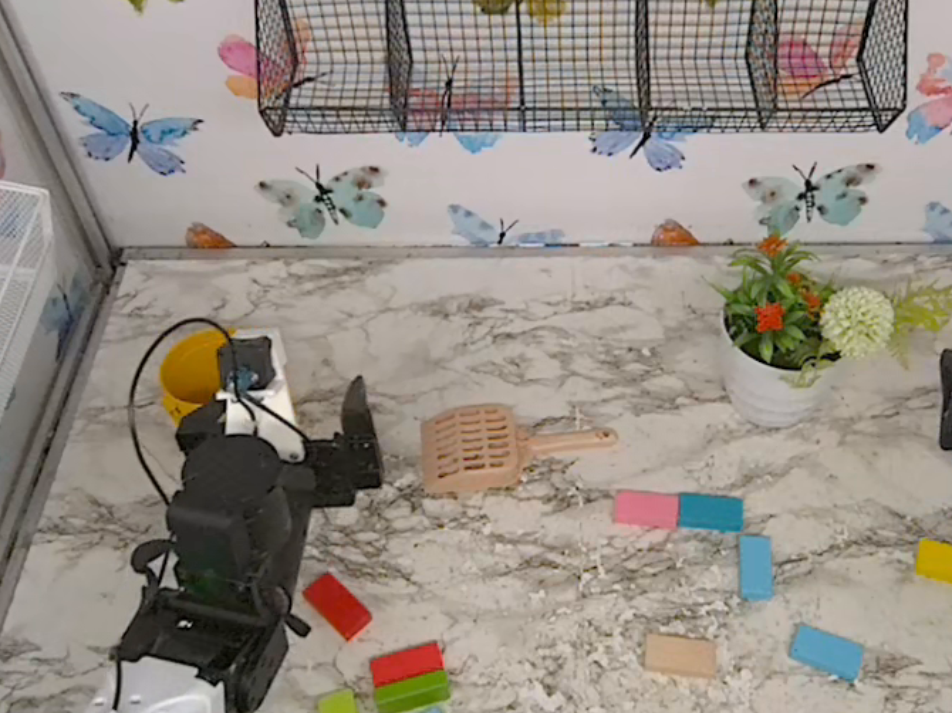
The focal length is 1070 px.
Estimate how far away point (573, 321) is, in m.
1.175
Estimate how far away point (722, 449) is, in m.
1.066
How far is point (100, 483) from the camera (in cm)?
104.1
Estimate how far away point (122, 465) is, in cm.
106.3
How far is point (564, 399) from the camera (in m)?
1.106
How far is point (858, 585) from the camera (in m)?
0.976
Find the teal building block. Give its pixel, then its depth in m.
(836, 654), 0.919 m
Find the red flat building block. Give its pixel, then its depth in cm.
(419, 658), 92.7 cm
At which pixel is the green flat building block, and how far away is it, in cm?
(426, 688), 87.8 cm
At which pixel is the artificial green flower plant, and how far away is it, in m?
(779, 320), 0.967 m
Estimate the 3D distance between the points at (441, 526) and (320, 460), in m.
0.285
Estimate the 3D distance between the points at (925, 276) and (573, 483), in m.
0.488
